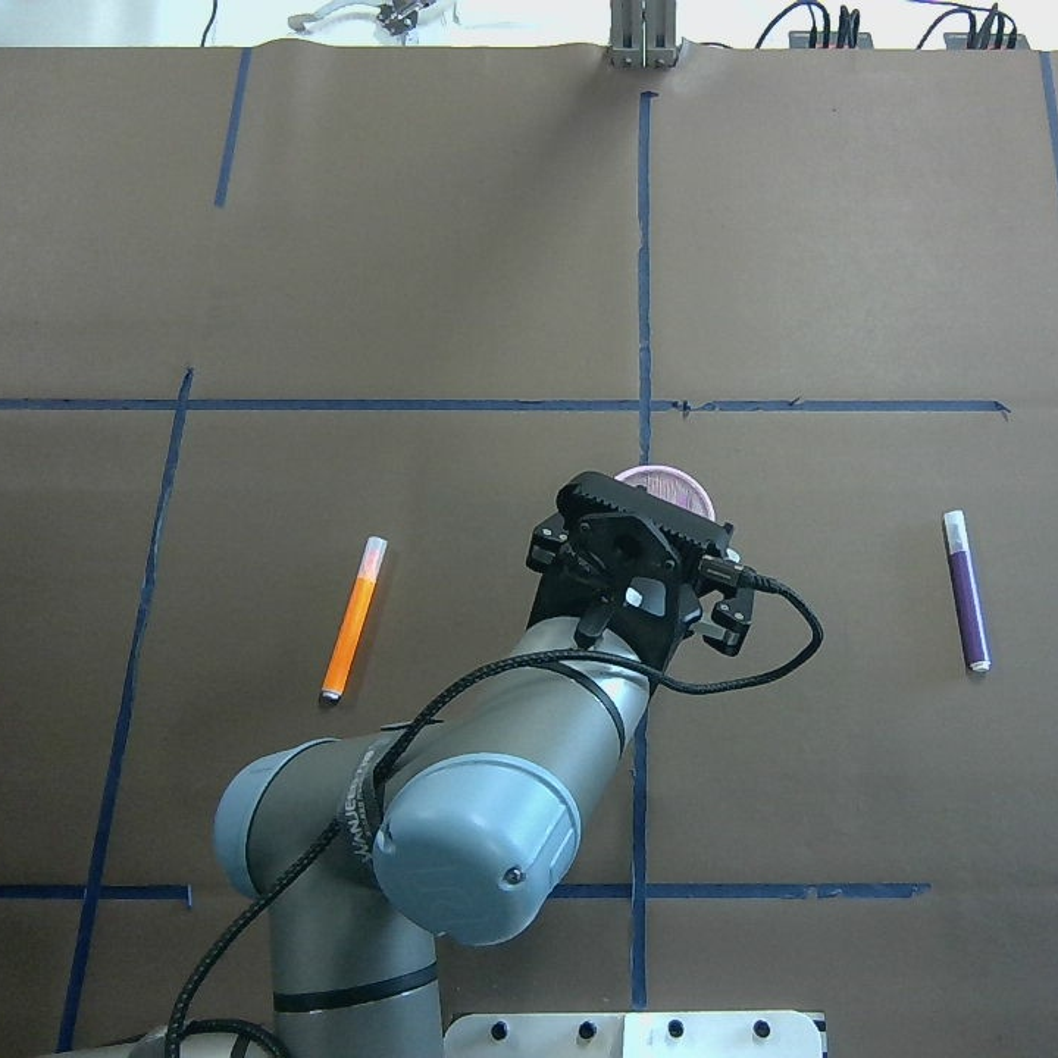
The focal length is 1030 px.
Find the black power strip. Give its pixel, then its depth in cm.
(819, 34), 112.8 cm
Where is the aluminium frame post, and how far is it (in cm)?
(642, 33), 99.3 cm
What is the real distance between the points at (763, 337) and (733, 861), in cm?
45.2
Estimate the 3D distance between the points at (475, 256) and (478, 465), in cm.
20.8
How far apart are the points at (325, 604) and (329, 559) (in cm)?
4.1
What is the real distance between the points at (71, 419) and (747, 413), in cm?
58.6
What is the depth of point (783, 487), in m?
0.871
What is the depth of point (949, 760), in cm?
79.4
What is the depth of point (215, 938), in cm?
74.4
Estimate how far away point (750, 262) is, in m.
0.952
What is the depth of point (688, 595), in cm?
60.8
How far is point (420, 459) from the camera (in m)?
0.881
